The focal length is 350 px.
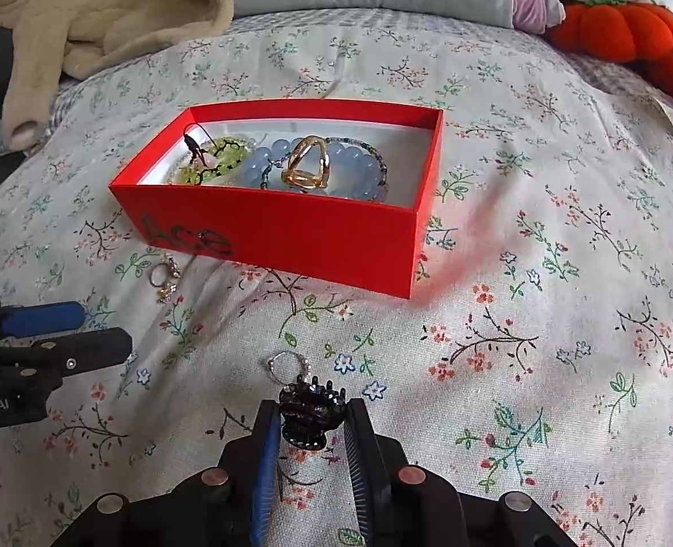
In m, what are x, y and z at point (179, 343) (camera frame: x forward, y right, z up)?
(0.171, -0.084, -0.036)

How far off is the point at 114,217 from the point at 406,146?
0.22 metres

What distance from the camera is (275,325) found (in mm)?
160

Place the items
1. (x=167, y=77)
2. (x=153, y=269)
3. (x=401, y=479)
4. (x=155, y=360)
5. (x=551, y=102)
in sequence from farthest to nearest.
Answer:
(x=167, y=77) → (x=551, y=102) → (x=153, y=269) → (x=155, y=360) → (x=401, y=479)

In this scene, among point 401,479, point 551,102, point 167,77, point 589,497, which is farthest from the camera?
point 167,77

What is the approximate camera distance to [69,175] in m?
0.30

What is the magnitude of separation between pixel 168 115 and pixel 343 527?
443 millimetres

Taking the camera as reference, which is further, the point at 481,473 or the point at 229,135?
the point at 229,135

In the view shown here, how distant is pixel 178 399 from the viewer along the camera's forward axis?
141 millimetres

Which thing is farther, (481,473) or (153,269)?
(153,269)

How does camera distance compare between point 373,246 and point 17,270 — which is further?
point 17,270

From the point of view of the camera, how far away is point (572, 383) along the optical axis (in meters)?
0.13

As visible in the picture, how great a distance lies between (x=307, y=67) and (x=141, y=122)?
0.21 m

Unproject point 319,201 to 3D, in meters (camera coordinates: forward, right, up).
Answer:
(0.136, -0.006, 0.028)

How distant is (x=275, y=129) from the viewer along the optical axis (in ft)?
0.69

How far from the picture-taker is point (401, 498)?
0.217 feet

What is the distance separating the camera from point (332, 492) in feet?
0.38

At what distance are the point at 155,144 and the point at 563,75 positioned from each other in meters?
0.46

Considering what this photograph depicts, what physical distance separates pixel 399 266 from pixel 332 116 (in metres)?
0.11

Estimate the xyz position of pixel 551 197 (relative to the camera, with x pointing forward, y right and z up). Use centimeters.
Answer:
(21.0, 15.0, 5.8)

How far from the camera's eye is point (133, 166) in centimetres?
18.9

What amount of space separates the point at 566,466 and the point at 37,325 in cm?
28.9

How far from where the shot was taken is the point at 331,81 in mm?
369
